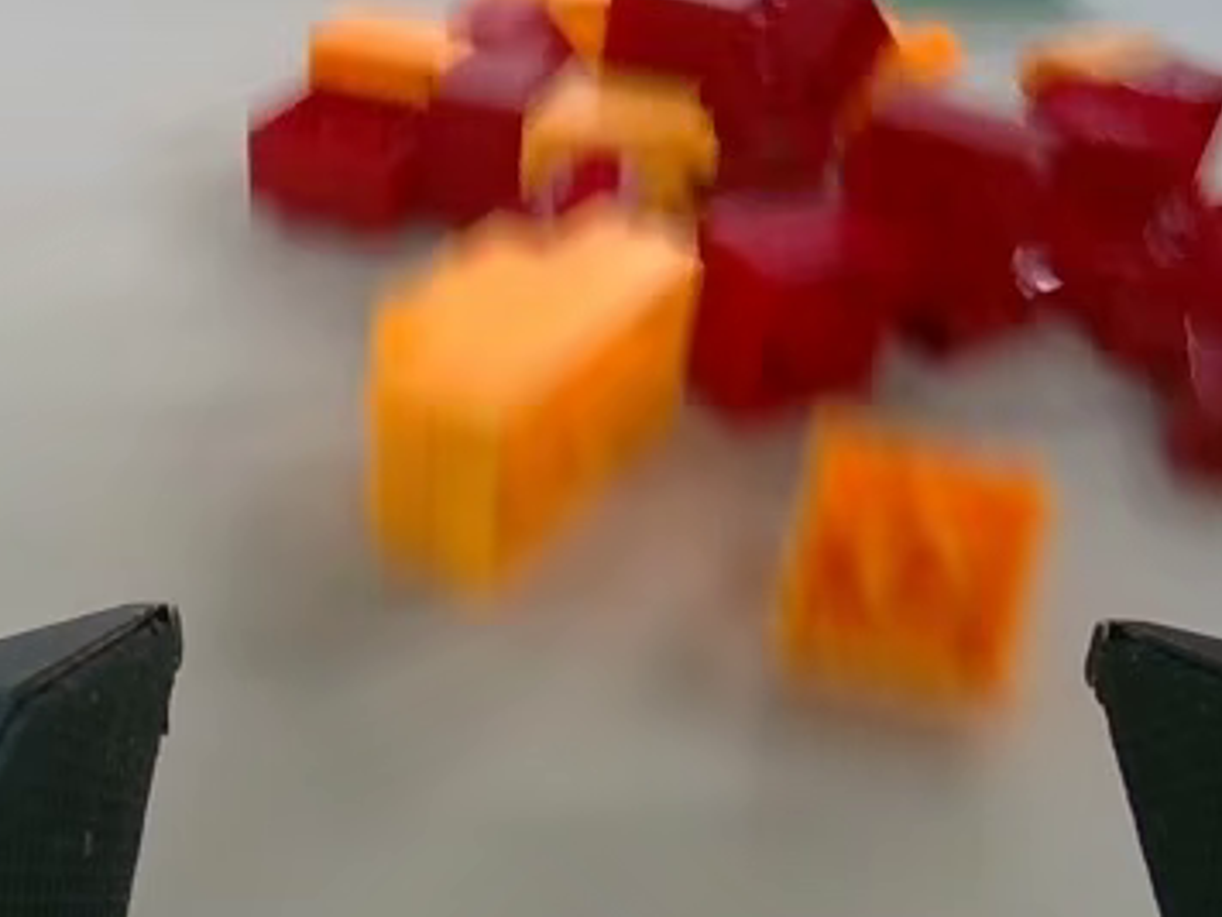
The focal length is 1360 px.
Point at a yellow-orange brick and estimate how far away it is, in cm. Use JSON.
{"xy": [523, 379], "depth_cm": 17.0}
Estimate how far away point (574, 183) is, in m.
0.246
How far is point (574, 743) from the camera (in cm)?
16.4
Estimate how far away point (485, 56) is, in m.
0.263
